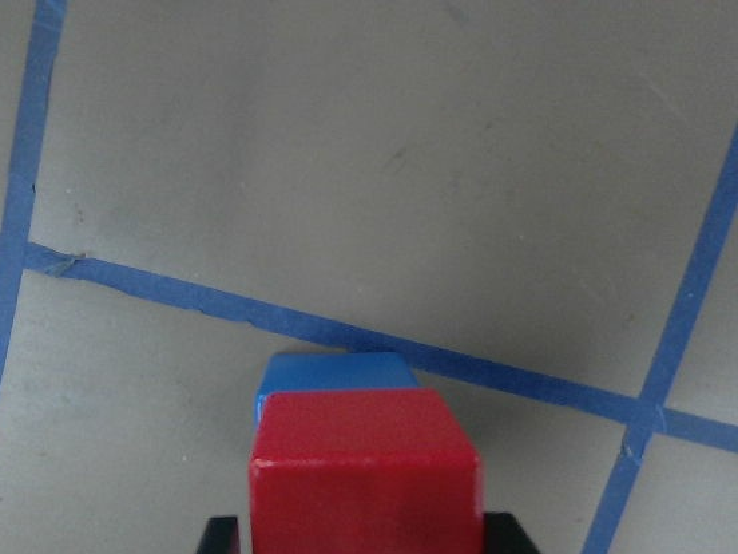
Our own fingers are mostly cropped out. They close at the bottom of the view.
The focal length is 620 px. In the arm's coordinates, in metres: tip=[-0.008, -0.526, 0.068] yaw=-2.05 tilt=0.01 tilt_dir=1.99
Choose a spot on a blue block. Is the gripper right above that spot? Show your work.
Blue block: pixel (353, 371)
Going straight down, the gripper lands at: (358, 545)
Error right in the picture ≈ 0.001 m
Error up in the picture ≈ 0.037 m
Picture right, in the arm's axes = (cos(yaw), sin(yaw)) = (cos(-2.05), sin(-2.05)) = (-0.461, -0.887)
Picture up, in the arm's axes = (-sin(yaw), cos(yaw)) = (0.887, -0.461)
Move = error right × picture right + error up × picture up = 0.001 × (-0.461, -0.887) + 0.037 × (0.887, -0.461) = (0.032, -0.018) m
Goal = tip + move = (-0.008, -0.526) + (0.032, -0.018) = (0.024, -0.544) m
Distance to move = √(0.032² + (-0.018)²) = 0.037 m
Lined up (within 0.02 m)? 0.037 ≥ 0.02, so no
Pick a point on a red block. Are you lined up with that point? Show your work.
Red block: pixel (368, 475)
Going straight down, the gripper lands at: (358, 545)
Error right in the picture ≈ 0.000 m
Error up in the picture ≈ 0.028 m
Picture right, in the arm's axes = (cos(yaw), sin(yaw)) = (cos(-2.05), sin(-2.05)) = (-0.461, -0.887)
Picture up, in the arm's axes = (-sin(yaw), cos(yaw)) = (0.887, -0.461)
Move = error right × picture right + error up × picture up = 0.000 × (-0.461, -0.887) + 0.028 × (0.887, -0.461) = (0.025, -0.013) m
Goal = tip + move = (-0.008, -0.526) + (0.025, -0.013) = (0.017, -0.539) m
Distance to move = √(0.025² + (-0.013)²) = 0.028 m
Lined up (within 0.02 m)? 0.028 ≥ 0.02, so no
